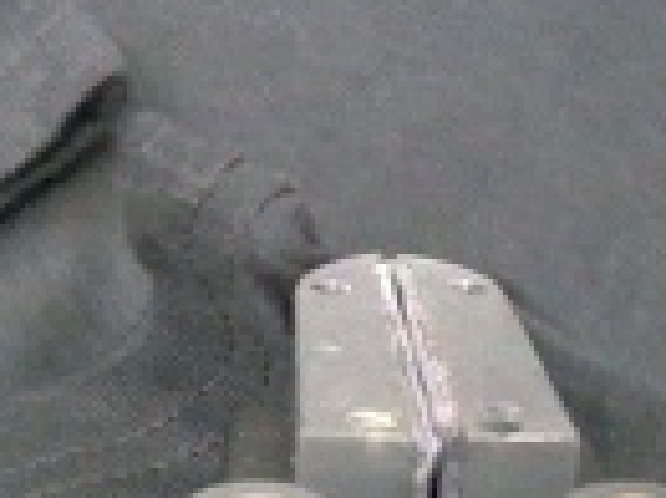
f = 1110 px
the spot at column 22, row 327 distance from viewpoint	0.138 meters
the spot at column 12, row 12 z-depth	0.164 meters
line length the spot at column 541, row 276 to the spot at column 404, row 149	0.026 meters
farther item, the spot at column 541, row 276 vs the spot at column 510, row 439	the spot at column 541, row 276
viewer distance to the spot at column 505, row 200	0.149 meters
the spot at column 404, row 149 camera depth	0.153 meters
